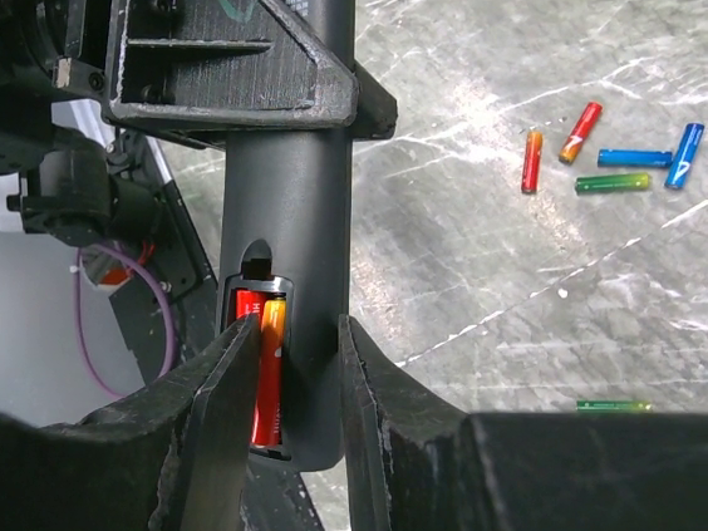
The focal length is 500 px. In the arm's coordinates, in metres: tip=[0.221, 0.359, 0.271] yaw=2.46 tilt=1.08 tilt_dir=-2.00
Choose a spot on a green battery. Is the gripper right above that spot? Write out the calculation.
Green battery: pixel (600, 185)
Where the gripper would land: (297, 325)
Gap right in the image ~ 0.105 m
Gap up in the image ~ 0.101 m
Image right, in the arm's axes = (cos(yaw), sin(yaw)) = (cos(2.46), sin(2.46)) = (-0.777, 0.630)
Image up, in the arm's axes = (-sin(yaw), cos(yaw)) = (-0.630, -0.777)
Move = gap right * image right + gap up * image up = 0.105 * (-0.777, 0.630) + 0.101 * (-0.630, -0.777) = (-0.145, -0.012) m
New position = tip + move = (0.221, 0.359) + (-0.145, -0.012) = (0.076, 0.347) m
Distance to move = sqrt((-0.145)**2 + (-0.012)**2) = 0.145 m
Lined up (within 0.02 m)? 0.145 >= 0.02, so no
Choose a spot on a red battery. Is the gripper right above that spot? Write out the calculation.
Red battery: pixel (573, 147)
Where the gripper would land: (297, 325)
Gap right in the image ~ 0.090 m
Gap up in the image ~ 0.129 m
Image right, in the arm's axes = (cos(yaw), sin(yaw)) = (cos(2.46), sin(2.46)) = (-0.777, 0.630)
Image up, in the arm's axes = (-sin(yaw), cos(yaw)) = (-0.630, -0.777)
Move = gap right * image right + gap up * image up = 0.090 * (-0.777, 0.630) + 0.129 * (-0.630, -0.777) = (-0.151, -0.044) m
New position = tip + move = (0.221, 0.359) + (-0.151, -0.044) = (0.070, 0.315) m
Distance to move = sqrt((-0.151)**2 + (-0.044)**2) = 0.157 m
Lined up (within 0.02 m)? 0.157 >= 0.02, so no
